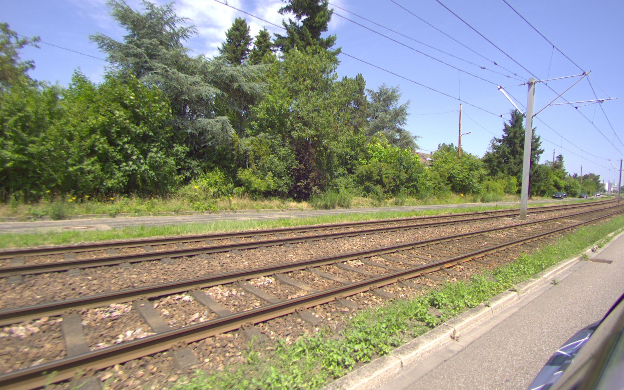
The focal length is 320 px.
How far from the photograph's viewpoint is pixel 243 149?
18.9m

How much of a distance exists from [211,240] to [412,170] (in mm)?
24428

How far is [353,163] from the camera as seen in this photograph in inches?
1245

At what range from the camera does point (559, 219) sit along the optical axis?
17.7 m

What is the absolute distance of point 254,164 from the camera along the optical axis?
19401mm

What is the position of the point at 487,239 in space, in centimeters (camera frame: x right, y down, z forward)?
(568, 147, 1019)

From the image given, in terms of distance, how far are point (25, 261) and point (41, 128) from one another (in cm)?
1023

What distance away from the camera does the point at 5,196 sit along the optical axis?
41.1ft

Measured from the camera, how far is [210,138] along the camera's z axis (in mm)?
18943

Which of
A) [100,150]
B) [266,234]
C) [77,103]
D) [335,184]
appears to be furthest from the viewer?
[335,184]

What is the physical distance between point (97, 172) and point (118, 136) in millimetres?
1873

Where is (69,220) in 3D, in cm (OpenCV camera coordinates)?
(-869, 104, 1177)

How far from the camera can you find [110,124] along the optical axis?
570 inches

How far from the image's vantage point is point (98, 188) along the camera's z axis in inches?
564

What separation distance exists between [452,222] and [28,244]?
14149mm

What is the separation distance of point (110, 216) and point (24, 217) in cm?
264

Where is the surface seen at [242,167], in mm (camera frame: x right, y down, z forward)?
(-3909, -1346, 19377)

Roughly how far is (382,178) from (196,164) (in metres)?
15.3

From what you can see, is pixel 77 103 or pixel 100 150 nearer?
pixel 100 150

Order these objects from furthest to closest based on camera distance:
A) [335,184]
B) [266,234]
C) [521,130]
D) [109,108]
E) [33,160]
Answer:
[521,130], [335,184], [109,108], [33,160], [266,234]

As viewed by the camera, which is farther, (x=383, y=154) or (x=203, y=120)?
(x=383, y=154)

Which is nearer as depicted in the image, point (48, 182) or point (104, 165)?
point (48, 182)

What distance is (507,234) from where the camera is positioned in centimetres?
1120
